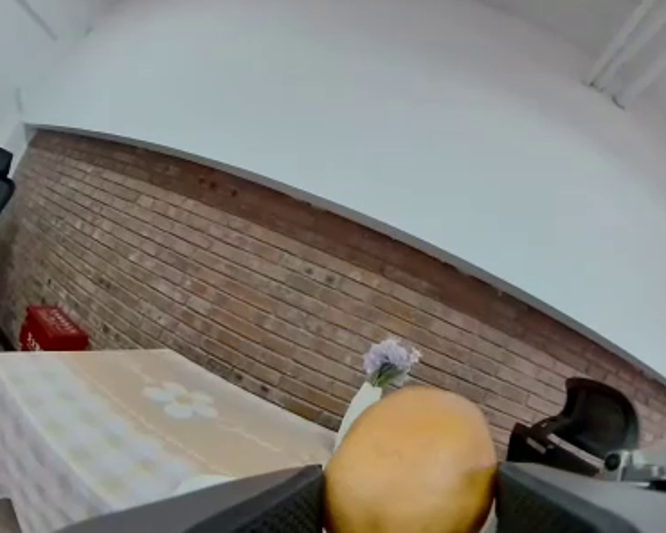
camera-to-spot at pixel (319,99) distance - 1105 mm
distance camera to the spot at pixel (360,271) - 1027 mm
spatial distance the spot at pixel (247,280) to the spot at pixel (319,99) - 767 mm
